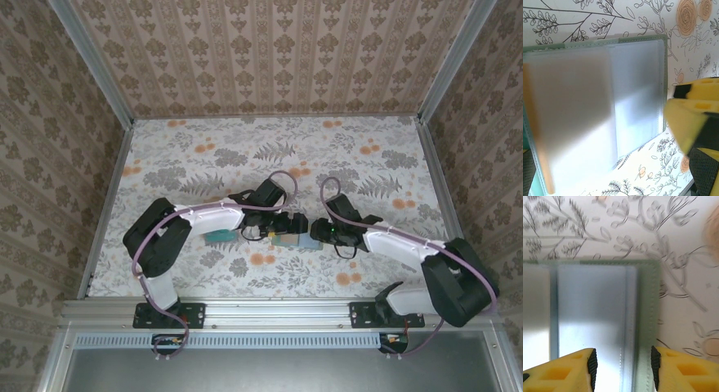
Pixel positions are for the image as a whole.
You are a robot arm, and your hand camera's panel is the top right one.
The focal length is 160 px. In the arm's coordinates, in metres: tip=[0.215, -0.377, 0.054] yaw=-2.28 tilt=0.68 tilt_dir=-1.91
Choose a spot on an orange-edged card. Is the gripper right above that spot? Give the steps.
Orange-edged card: pixel (533, 118)
Where the gripper would land: (590, 139)
Gap right in the image: about -0.035 m
Gap up in the image: about 0.024 m
Image right, in the arm's axes = (cos(yaw), sin(yaw)) = (cos(-2.28), sin(-2.28)) = (-0.651, -0.759)
Image up, in the arm's axes = (-sin(yaw), cos(yaw)) = (0.759, -0.651)
Move = gap right * image right + gap up * image up = -0.035 * (-0.651, -0.759) + 0.024 * (0.759, -0.651) = (0.041, 0.011) m
Target = tip + move = (0.215, -0.377) + (0.041, 0.011) = (0.256, -0.366) m
Distance to move = sqrt(0.041^2 + 0.011^2) = 0.042 m
Lined up (within 0.02 m)? 0.042 >= 0.02, so no
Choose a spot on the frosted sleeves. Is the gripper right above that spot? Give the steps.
Frosted sleeves: pixel (571, 114)
Where the gripper would land: (590, 139)
Gap right in the image: about -0.014 m
Gap up in the image: about 0.022 m
Image right, in the arm's axes = (cos(yaw), sin(yaw)) = (cos(-2.28), sin(-2.28)) = (-0.651, -0.759)
Image up, in the arm's axes = (-sin(yaw), cos(yaw)) = (0.759, -0.651)
Move = gap right * image right + gap up * image up = -0.014 * (-0.651, -0.759) + 0.022 * (0.759, -0.651) = (0.026, -0.004) m
Target = tip + move = (0.215, -0.377) + (0.026, -0.004) = (0.241, -0.381) m
Distance to move = sqrt(0.026^2 + (-0.004)^2) = 0.026 m
Lined up (within 0.02 m)? 0.026 >= 0.02, so no
